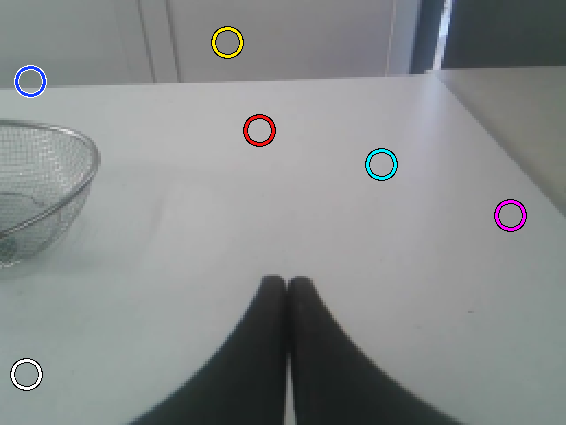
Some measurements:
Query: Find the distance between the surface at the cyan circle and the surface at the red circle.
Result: Around 16.9 centimeters.
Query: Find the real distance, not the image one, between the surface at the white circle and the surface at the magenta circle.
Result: Around 41.4 centimeters.
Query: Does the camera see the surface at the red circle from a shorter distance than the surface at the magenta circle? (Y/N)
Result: N.
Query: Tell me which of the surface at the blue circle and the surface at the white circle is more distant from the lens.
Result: The surface at the blue circle.
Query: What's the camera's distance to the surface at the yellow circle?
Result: Around 109.6 centimeters.
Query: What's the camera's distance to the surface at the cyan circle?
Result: Around 49.7 centimeters.
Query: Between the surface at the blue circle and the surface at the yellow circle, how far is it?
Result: Around 52.4 centimeters.
